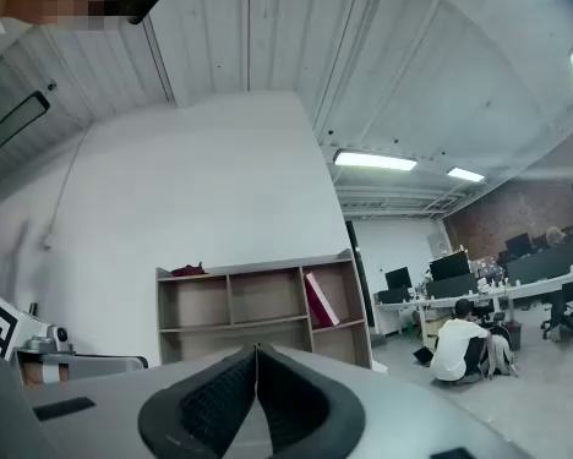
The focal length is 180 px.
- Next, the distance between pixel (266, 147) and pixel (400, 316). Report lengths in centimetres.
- 425.0 centimetres
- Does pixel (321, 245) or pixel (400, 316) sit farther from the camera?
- Pixel (400, 316)
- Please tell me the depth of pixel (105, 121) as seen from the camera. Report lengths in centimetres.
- 114.6 centimetres
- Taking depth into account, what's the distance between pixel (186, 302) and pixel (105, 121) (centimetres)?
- 189.5 centimetres
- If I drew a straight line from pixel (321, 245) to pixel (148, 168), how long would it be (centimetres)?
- 118.7 centimetres
